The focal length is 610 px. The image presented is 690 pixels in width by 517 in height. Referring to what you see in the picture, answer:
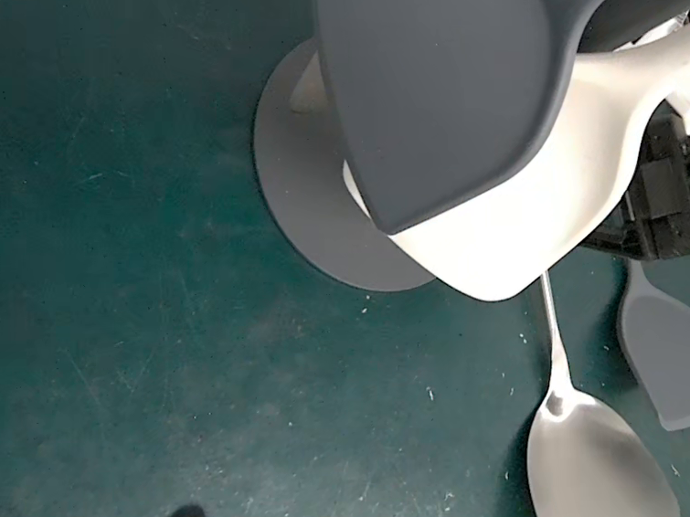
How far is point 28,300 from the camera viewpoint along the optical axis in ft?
0.896

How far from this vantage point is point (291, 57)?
32.7 cm

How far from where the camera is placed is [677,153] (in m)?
0.265

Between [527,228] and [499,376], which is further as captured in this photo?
[499,376]

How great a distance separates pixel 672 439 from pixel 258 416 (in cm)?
29.4

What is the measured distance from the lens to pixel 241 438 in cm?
29.6

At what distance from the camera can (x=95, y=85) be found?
0.958ft

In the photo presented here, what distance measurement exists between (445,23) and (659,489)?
0.307 metres

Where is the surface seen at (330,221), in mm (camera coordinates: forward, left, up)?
(323, 4, 18)

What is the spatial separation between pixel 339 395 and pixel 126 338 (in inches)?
3.72

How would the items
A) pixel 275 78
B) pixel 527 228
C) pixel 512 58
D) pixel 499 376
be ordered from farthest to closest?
pixel 499 376 > pixel 275 78 > pixel 527 228 > pixel 512 58

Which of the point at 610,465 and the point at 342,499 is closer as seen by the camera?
the point at 342,499

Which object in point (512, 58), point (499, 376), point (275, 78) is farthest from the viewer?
point (499, 376)

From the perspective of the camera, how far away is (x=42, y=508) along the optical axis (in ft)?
0.875

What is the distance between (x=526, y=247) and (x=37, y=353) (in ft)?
0.610

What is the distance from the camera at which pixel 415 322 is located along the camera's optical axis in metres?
0.338

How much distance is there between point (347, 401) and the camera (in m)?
0.317

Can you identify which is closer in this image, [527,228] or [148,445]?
[527,228]

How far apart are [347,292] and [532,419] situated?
0.450ft

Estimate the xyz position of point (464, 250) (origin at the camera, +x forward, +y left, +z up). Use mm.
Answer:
(227, -45, 3)

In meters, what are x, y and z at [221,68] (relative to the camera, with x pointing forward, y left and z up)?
(0.314, 0.055, 0.086)

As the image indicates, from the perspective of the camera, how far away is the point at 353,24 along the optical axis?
21.0 cm

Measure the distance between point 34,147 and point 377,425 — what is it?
18.5 cm
